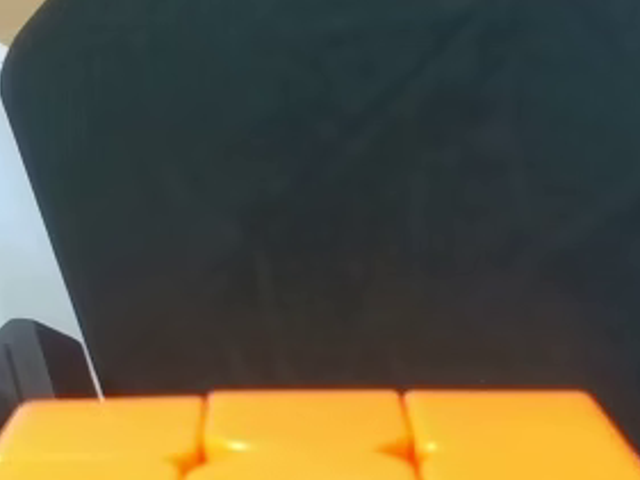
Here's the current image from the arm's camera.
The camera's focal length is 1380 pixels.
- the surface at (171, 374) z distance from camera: 52 cm
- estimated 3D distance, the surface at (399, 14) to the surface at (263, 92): 7 cm
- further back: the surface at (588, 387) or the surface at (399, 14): the surface at (399, 14)
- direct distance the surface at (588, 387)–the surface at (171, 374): 18 cm
